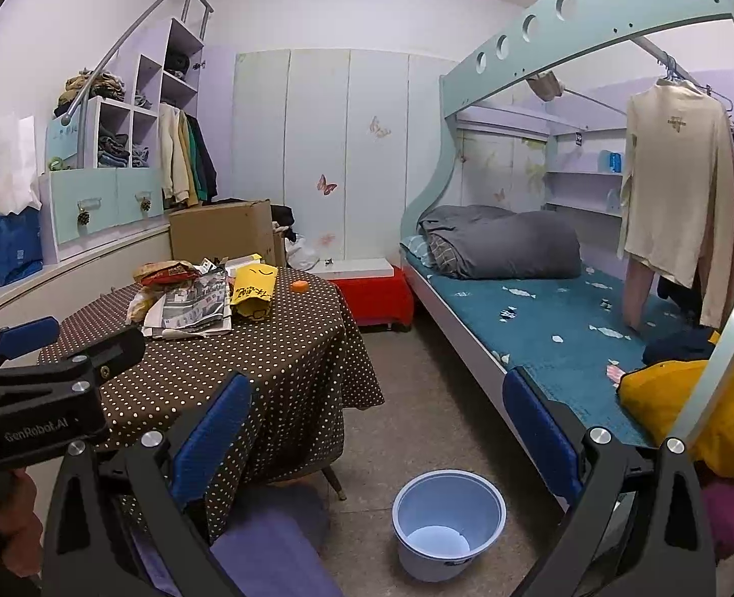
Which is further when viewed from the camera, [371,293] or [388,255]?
[388,255]

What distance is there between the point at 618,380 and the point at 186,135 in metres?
2.07

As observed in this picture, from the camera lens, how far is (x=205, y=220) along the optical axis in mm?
1211

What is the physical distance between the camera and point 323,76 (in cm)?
162.8

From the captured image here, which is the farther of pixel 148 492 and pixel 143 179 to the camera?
pixel 143 179

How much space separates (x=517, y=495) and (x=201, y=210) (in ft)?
5.32

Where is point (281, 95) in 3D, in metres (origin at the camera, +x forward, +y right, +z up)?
(1.643, -0.561, 1.289)

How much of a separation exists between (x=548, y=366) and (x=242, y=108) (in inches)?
83.57

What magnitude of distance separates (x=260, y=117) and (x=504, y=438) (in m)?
2.17

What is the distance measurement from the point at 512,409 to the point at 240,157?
6.848 feet

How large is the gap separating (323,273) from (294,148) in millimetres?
823

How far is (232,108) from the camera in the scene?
1623mm

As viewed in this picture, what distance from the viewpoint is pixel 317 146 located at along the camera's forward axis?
1795 mm

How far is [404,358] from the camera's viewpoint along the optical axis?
161.8 cm

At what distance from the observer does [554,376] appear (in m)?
0.69

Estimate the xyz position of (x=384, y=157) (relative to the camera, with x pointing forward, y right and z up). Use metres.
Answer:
(1.863, 0.107, 0.898)

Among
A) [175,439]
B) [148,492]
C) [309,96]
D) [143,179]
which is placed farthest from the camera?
[309,96]

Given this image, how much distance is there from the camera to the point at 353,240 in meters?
2.03

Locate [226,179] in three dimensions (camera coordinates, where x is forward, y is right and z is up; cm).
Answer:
(172.8, -89.2, 73.8)

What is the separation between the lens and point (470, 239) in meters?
1.47

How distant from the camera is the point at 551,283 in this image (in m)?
1.40

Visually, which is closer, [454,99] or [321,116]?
[454,99]

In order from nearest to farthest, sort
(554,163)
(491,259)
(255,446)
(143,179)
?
(255,446), (143,179), (491,259), (554,163)
